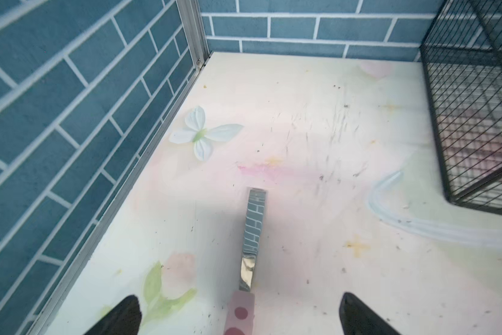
Which way is the pink-handled knife at (252, 232) from the gripper, left or right? right
